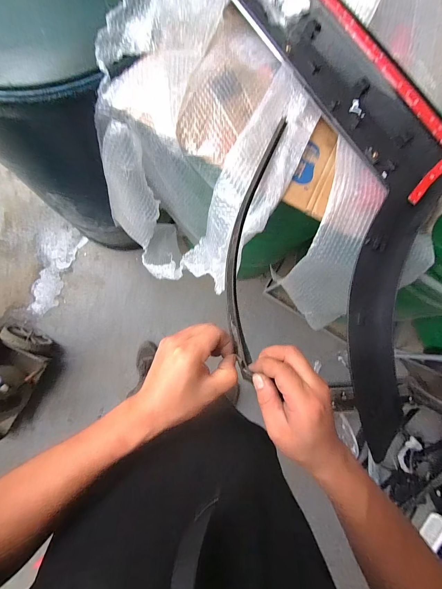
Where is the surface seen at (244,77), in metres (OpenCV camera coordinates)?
(0.046, -0.423, 0.515)

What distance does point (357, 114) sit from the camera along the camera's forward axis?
503 millimetres

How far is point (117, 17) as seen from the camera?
463 millimetres

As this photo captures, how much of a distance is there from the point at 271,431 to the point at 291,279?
391 millimetres

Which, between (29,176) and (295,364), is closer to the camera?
(295,364)

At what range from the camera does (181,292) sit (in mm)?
1333

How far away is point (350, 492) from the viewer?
256mm

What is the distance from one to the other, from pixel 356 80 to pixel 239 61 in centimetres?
22.7

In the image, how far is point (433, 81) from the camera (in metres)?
0.559

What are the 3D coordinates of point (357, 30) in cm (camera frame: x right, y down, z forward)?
(25.6, -49.5, 49.6)

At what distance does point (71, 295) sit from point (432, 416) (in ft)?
6.109

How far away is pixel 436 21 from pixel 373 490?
2.940ft

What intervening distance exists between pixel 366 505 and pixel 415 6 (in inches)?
35.93

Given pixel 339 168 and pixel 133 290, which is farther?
pixel 133 290

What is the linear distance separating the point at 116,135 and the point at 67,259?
3.219ft

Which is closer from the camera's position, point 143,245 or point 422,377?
point 143,245

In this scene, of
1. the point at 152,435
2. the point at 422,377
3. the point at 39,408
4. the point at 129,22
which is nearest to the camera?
the point at 152,435

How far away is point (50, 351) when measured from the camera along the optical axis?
1.175 metres

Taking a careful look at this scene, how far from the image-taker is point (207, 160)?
0.500 m

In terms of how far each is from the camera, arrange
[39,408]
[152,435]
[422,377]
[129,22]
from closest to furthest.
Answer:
[152,435]
[129,22]
[39,408]
[422,377]

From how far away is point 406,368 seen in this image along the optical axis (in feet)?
4.798

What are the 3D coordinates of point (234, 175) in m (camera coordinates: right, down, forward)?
(0.025, -0.224, 0.496)

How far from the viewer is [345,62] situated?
20.11 inches
